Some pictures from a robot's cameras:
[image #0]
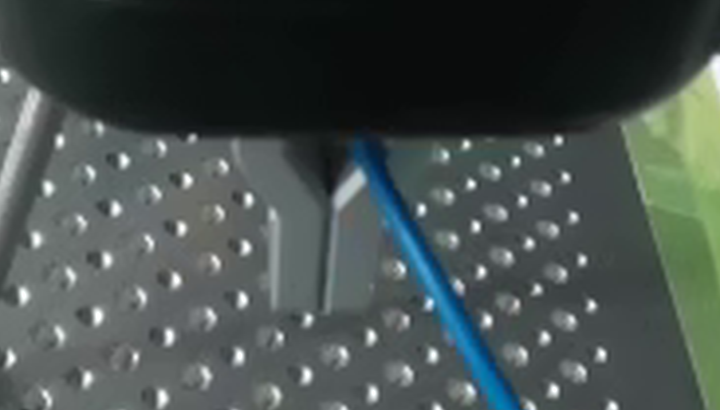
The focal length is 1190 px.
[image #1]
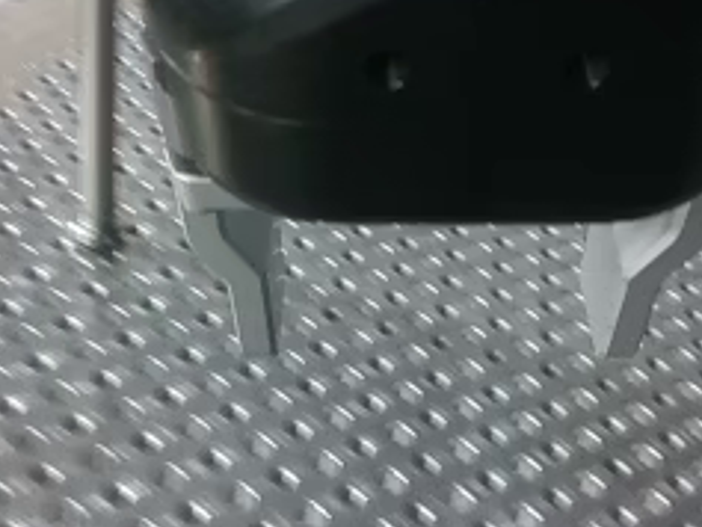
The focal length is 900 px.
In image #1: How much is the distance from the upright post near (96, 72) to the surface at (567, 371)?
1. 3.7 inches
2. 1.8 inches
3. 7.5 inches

3

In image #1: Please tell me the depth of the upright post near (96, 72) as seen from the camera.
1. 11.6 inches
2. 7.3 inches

1

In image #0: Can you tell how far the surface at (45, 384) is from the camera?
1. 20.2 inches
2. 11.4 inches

2

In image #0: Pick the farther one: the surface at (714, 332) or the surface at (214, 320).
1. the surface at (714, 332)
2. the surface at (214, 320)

1

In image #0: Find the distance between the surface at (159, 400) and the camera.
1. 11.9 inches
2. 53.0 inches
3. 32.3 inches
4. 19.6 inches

1

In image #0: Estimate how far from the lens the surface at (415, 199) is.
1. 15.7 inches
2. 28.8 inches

1

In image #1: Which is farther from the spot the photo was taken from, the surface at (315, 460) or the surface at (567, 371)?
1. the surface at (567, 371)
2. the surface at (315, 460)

1

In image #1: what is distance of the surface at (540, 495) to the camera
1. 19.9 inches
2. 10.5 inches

2

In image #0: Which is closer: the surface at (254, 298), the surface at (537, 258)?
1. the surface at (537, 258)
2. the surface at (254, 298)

2

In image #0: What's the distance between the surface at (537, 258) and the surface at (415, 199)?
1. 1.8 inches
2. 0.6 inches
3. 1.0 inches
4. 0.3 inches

1

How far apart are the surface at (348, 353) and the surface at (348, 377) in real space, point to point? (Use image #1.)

0.4 inches

